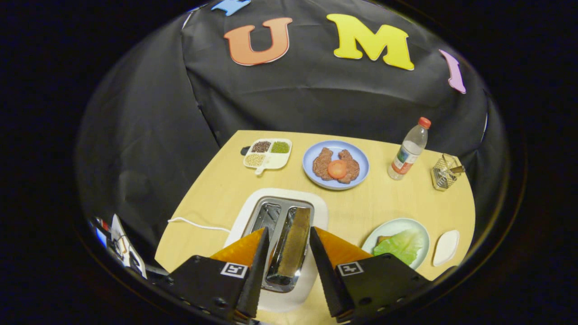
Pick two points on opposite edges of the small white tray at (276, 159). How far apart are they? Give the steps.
Actual size ≈ 16.0 cm
Edges: (244, 156), (289, 156)
Size in pixels = 289 − 244 = 45 px
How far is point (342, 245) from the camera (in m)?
0.092
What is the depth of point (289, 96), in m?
0.584
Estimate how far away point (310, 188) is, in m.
0.392
